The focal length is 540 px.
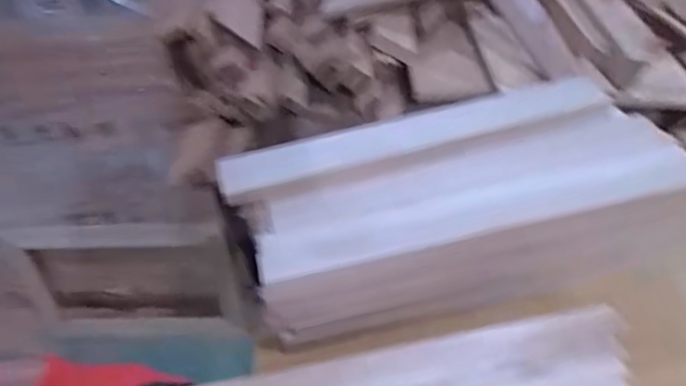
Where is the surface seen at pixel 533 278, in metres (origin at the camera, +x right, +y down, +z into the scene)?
(0.204, 0.092, 0.577)

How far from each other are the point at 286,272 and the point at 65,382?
0.198 meters

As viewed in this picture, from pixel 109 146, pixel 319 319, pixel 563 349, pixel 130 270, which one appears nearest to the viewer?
pixel 563 349

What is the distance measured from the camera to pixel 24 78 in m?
1.089

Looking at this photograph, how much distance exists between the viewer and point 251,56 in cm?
105.6

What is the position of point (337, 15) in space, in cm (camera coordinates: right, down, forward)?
(-1.0, -33.0, 103.8)

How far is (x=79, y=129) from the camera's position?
45.97 inches

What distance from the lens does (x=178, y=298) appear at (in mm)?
1579

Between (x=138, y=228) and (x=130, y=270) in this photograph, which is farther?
(x=130, y=270)

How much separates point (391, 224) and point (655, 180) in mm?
271

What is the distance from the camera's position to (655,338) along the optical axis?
51.9cm

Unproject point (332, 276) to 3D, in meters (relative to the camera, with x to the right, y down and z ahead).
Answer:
(-0.010, 0.077, 0.497)

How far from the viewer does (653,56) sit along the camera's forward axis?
4.073 feet

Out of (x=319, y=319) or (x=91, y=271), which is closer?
(x=319, y=319)

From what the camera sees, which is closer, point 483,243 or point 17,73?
point 483,243

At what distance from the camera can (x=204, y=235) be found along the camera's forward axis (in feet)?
4.577

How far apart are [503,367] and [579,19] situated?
1.093 meters

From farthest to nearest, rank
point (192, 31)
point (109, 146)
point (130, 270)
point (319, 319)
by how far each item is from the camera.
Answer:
point (130, 270), point (109, 146), point (192, 31), point (319, 319)

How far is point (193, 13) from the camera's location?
1011 mm

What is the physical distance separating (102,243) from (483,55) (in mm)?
1059

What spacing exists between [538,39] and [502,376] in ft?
2.937

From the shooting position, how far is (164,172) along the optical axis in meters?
1.234

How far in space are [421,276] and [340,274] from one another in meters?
0.086
